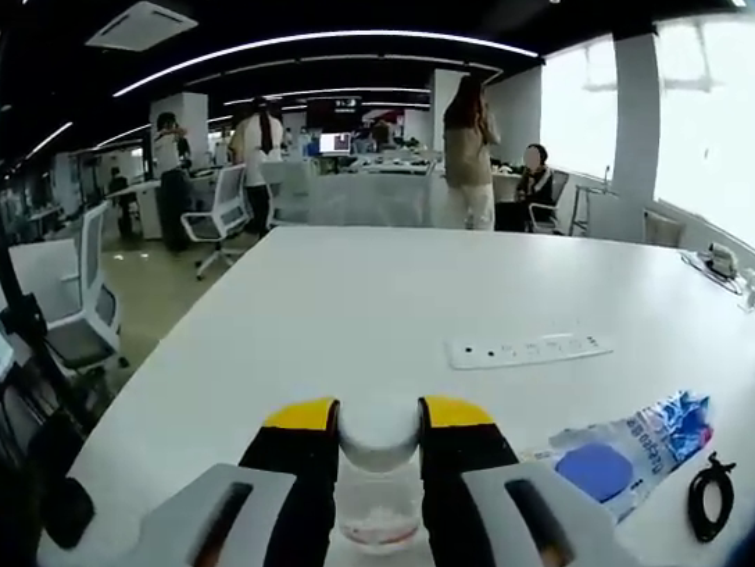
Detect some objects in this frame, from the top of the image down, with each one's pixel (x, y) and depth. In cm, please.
- computer monitor: [339, 143]; 312.1 cm
- white office chair: [290, 198]; 221.6 cm
- white office chair: [228, 214]; 212.3 cm
- white office chair: [543, 217]; 246.0 cm
- white power strip: [462, 353]; 38.4 cm
- clear plastic container: [380, 513]; 18.5 cm

